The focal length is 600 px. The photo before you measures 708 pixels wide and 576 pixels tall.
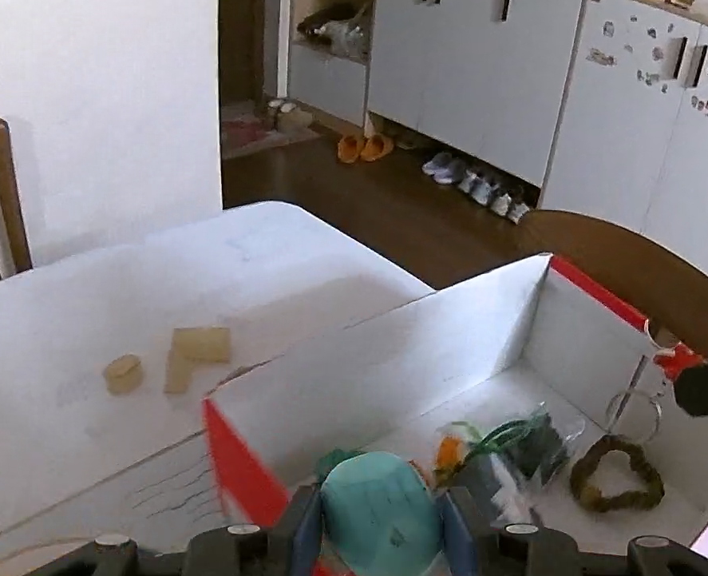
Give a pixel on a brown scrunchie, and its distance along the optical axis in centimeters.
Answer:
(616, 486), 38.7 centimeters

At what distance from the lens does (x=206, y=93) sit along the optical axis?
136.1cm

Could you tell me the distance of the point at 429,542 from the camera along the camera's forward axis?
131 millimetres

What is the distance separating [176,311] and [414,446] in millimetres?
254

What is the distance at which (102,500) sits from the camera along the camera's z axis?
360 millimetres

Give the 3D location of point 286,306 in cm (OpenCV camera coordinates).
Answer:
(-6.2, 1.6, 54.8)

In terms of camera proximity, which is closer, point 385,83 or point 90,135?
point 90,135

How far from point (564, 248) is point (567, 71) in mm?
1494

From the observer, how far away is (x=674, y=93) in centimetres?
163.7

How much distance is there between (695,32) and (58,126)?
1.765m

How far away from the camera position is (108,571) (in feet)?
0.270

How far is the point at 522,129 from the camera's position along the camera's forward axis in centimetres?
215.9

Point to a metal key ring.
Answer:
[636, 414]

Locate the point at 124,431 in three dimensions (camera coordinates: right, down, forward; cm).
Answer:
(-17.2, 10.3, 41.3)

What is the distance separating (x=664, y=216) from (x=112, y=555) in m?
2.058

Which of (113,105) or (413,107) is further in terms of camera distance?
(413,107)

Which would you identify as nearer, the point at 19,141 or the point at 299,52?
the point at 19,141

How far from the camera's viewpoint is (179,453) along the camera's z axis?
0.401 meters

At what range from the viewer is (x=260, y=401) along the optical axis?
323mm
